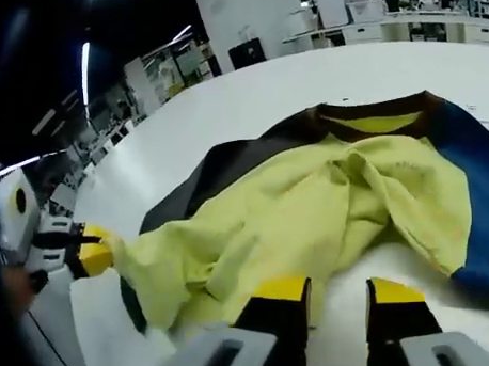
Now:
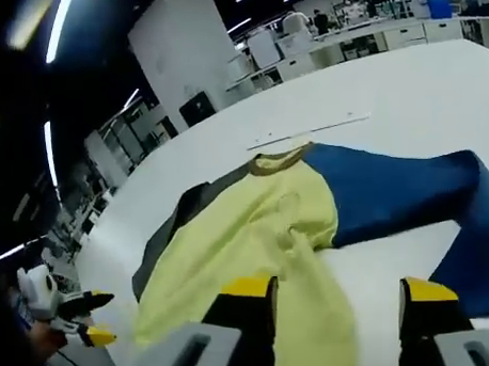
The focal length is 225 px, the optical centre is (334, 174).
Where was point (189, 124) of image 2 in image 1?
[236, 66]
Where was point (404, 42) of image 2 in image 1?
[481, 41]
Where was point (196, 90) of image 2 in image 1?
[251, 36]
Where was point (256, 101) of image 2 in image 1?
[322, 56]
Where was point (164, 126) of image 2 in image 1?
[210, 64]
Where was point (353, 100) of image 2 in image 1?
[466, 88]
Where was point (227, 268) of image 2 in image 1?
hidden
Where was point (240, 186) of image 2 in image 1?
[295, 167]
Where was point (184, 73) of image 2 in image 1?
[241, 16]
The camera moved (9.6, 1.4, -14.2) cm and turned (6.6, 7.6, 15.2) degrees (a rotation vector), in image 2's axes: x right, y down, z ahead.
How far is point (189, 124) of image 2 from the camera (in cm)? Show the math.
Same point in image 1: (236, 66)
Lens distortion: too large to triangulate
Depth ≈ 230.8 cm
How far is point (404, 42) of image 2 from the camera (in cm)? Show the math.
Same point in image 1: (481, 41)
Lens distortion: too large to triangulate
Depth ≈ 177.7 cm
